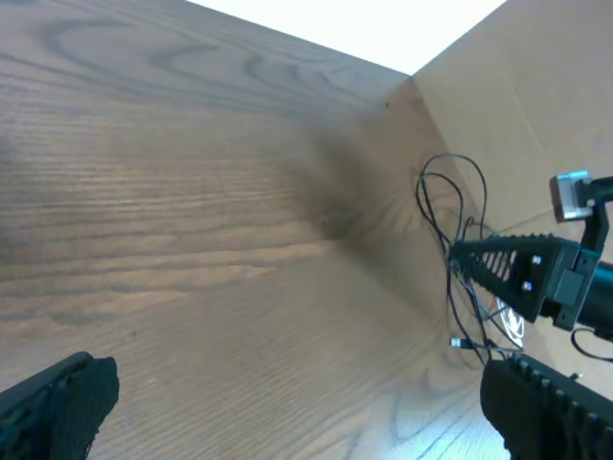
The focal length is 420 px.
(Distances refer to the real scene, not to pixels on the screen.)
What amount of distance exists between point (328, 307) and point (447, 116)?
66.0cm

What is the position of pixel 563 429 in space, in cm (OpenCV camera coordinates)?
(4.2, 3.3, 6.8)

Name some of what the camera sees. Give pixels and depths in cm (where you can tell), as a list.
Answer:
- cables [454,243]
- pale board [556,102]: 79.9 cm

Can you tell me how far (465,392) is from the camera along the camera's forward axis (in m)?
0.582

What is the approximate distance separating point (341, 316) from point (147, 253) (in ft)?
0.748

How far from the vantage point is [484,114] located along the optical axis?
888mm

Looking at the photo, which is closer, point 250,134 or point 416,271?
point 250,134

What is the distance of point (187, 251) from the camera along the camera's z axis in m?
0.365

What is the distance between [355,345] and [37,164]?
1.150 feet

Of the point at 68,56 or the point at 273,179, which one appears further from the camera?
the point at 273,179

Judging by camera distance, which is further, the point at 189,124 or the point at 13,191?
the point at 189,124

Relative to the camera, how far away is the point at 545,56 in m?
0.800

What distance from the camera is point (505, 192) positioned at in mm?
883

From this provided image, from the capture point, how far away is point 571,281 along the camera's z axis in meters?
0.307

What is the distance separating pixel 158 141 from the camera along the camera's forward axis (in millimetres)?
393

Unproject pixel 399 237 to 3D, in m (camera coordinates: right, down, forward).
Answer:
(0.140, 0.011, 0.631)

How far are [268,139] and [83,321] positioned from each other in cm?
30.4

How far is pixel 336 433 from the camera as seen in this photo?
0.395 metres
